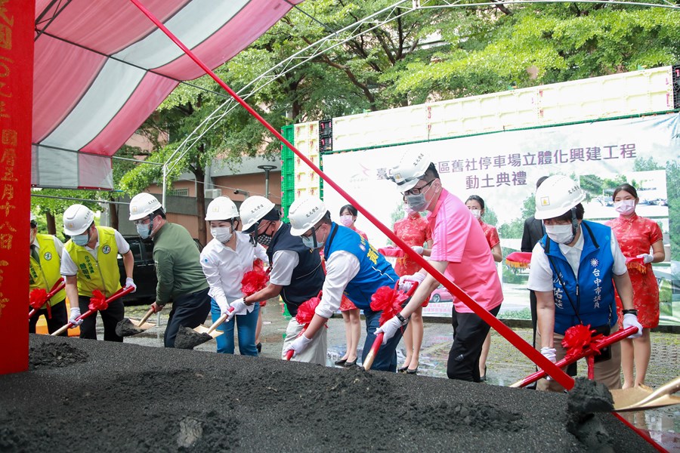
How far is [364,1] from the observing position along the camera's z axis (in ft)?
40.6

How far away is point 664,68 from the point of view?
23.1 feet

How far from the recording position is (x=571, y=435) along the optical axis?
1.56 meters

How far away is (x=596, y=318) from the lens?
10.3 feet

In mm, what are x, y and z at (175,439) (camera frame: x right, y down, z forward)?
(-466, 605, 1584)

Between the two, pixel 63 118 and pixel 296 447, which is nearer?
pixel 296 447

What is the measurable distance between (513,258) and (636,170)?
1.94 m

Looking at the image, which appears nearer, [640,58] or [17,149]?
[17,149]

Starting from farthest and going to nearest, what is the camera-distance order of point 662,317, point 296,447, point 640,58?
1. point 640,58
2. point 662,317
3. point 296,447

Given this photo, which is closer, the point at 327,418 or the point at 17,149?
the point at 327,418

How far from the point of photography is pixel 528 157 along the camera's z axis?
791 cm

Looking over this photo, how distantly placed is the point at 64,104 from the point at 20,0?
130 inches

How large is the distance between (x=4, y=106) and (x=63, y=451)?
1728mm

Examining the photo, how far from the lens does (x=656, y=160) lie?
7113mm

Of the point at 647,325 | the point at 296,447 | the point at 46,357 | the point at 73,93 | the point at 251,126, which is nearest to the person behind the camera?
the point at 296,447

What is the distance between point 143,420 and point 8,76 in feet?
5.84

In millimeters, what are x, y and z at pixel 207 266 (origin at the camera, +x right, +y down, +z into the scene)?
(-1171, 357, 4930)

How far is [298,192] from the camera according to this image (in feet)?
32.6

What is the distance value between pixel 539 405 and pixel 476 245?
173 cm

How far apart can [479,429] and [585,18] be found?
29.5 feet

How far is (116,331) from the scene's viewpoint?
4.93 meters

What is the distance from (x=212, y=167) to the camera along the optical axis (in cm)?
2577

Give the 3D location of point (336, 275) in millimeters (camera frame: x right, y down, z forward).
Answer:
(-22, 311, 3566)
